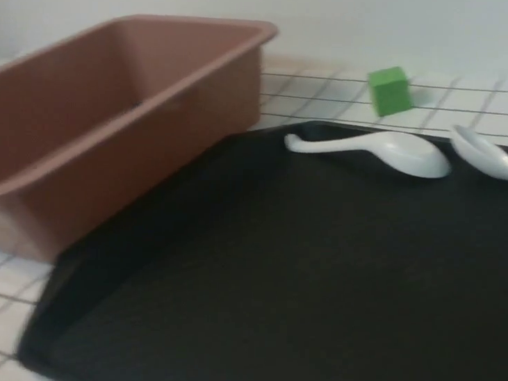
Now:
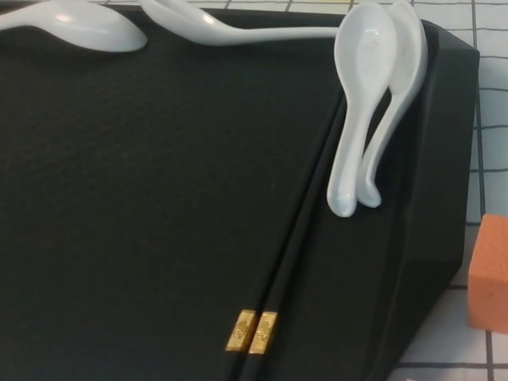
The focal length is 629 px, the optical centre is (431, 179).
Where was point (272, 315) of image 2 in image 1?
out of view
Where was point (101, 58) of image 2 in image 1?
[415, 180]
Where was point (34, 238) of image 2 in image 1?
[360, 332]
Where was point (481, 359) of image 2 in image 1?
out of view
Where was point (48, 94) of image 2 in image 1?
[374, 207]
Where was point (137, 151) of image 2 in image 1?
[438, 269]
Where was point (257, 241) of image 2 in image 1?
out of view
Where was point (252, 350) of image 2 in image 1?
out of view
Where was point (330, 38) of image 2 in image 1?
out of view
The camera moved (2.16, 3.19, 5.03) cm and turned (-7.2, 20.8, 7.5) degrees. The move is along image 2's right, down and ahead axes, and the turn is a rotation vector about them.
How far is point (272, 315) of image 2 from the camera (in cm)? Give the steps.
Match in image 1: out of view, so can't triangulate
Depth ≈ 26.4 cm
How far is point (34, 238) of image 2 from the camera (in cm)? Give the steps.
Match in image 1: (360, 332)
Lens distortion: small
Corrected for the turn = (360, 332) rotated by (7.2, -20.8, -7.5) degrees = (131, 286)
Shift in x = 131 − 34 = 97 px
Pixels from centre = 131 − 431 = -300 px
Depth = (focal length × move right − pixels from centre × move ahead) / shift = (629 × 2.16 − (-300) × 5.03) / 97 = (1358.64 − (-1509)) / 97 = 2867.64 / 97 = 29.6 cm
